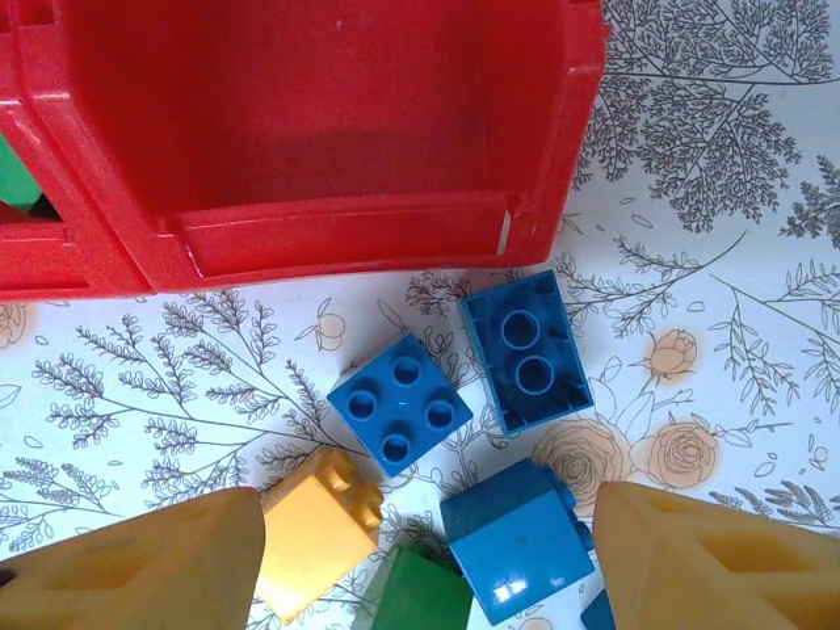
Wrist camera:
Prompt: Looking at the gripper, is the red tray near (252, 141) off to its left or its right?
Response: From what I can see, left.

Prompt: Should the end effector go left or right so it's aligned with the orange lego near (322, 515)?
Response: Left, that's it.

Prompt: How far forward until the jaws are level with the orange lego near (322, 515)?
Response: 4.7cm forward.

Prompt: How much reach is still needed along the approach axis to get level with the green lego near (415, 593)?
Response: Roughly 4.7cm.

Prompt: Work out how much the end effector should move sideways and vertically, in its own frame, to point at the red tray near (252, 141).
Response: The alignment correction needed for the red tray near (252, 141) in the end effector's frame is 6.0cm left and 5.1cm up.

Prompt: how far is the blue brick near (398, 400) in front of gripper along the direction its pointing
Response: About 5.6cm along the axis.

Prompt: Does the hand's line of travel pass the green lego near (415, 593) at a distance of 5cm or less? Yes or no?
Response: no

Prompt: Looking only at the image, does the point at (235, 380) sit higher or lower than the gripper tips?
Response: The point at (235, 380) is higher in the image.

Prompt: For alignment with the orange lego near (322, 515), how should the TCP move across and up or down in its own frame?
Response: It's 3.2cm left and 5.1cm down in the gripper's frame.

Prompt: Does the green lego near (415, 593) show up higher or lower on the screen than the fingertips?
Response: In the photo, the green lego near (415, 593) appears lower than the fingertips.

